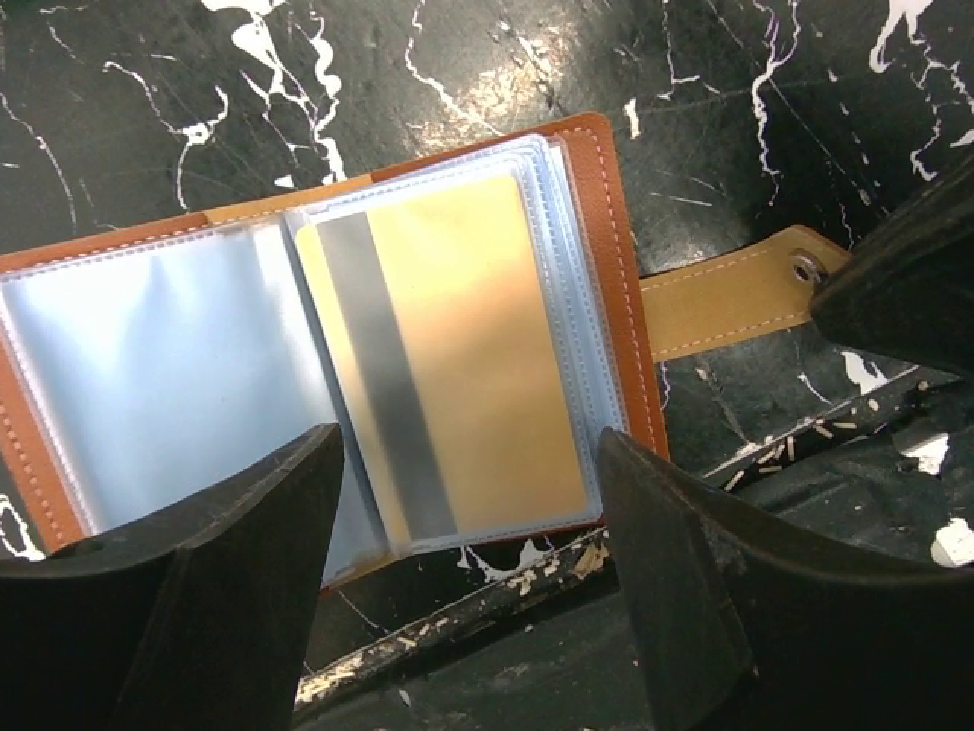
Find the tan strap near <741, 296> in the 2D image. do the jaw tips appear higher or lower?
lower

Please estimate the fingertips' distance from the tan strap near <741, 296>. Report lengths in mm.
75 millimeters

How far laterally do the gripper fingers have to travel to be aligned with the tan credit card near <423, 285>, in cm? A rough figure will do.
left: 1 centimeter

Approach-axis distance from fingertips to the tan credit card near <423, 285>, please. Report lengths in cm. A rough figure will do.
2 centimeters

